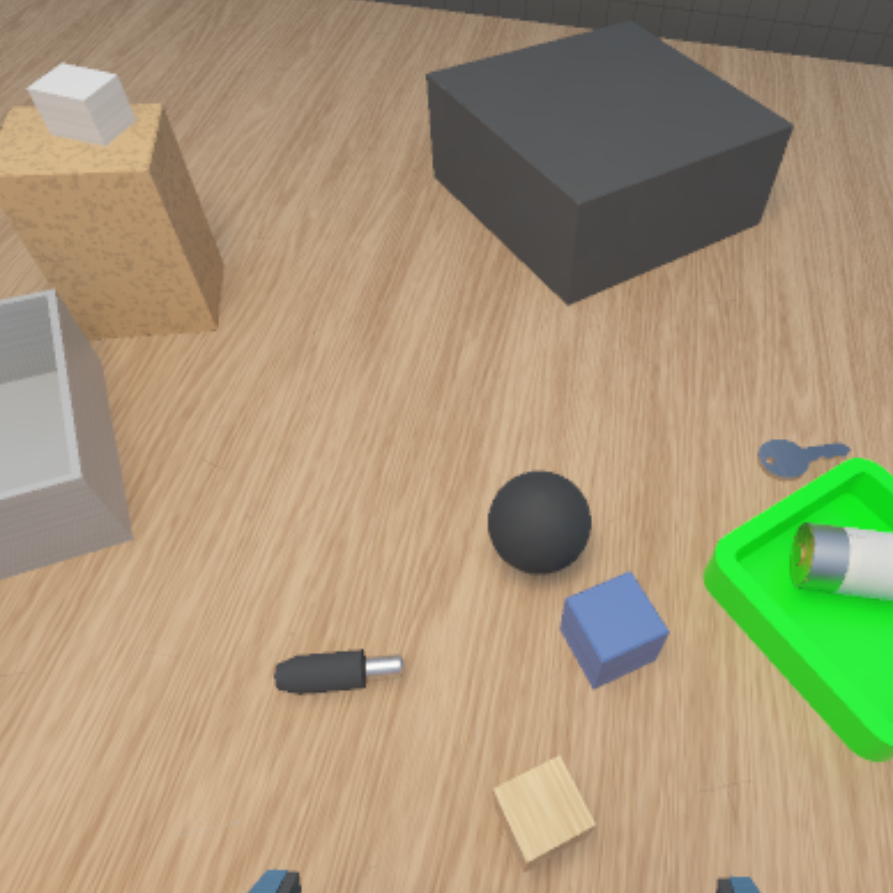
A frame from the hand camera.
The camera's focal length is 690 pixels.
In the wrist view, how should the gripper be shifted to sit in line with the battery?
Right 125 mm, then up 20 mm.
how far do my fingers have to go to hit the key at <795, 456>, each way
Right 117 mm, then up 45 mm, then forward 202 mm.
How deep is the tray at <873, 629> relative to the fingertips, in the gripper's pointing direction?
136 mm.
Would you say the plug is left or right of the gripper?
Left.
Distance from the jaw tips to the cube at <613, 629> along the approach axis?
104 mm.
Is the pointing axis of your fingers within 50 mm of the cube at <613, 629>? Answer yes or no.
Yes.
